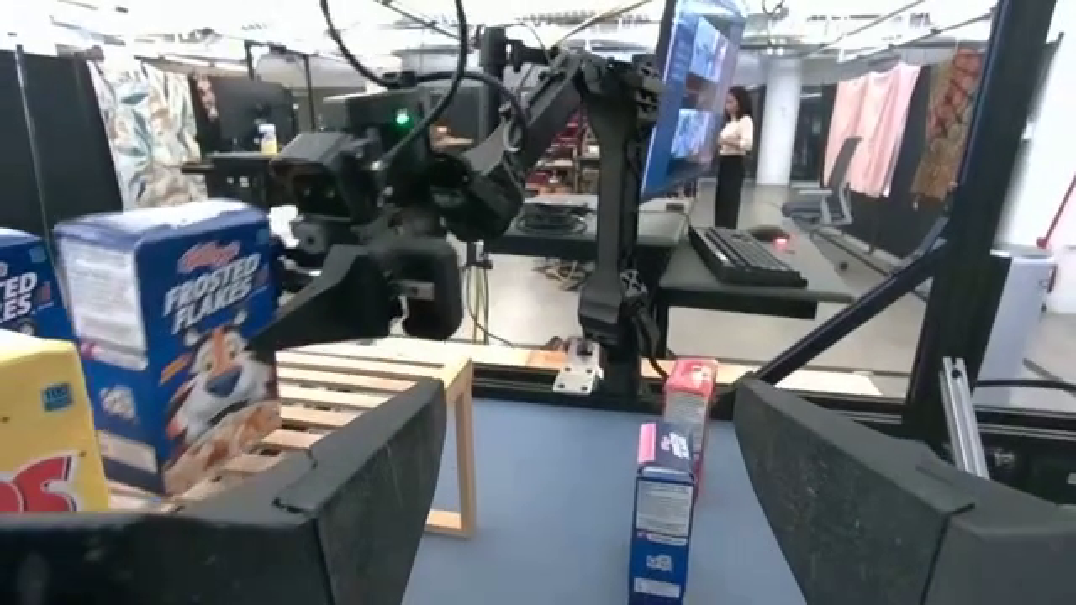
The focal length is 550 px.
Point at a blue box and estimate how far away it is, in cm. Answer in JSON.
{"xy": [663, 478], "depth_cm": 37.0}
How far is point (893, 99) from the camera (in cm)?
412.3
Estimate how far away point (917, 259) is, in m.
0.581
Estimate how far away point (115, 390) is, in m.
0.228
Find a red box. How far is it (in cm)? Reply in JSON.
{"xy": [693, 377], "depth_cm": 51.3}
